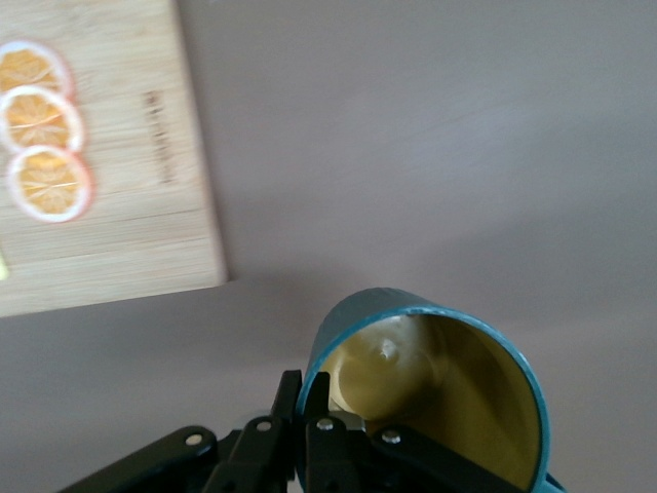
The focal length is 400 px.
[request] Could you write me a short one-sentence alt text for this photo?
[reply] A black gripper is at the rim of a blue mug on a grey surface, near a wooden board with orange slices on it.
[request] Is the distance from the camera to point (174, 65) greater than the distance to the teal-green cup near (440, 402)? (Y/N)
[reply] Y
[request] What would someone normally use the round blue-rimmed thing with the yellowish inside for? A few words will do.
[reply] Drinking beverages
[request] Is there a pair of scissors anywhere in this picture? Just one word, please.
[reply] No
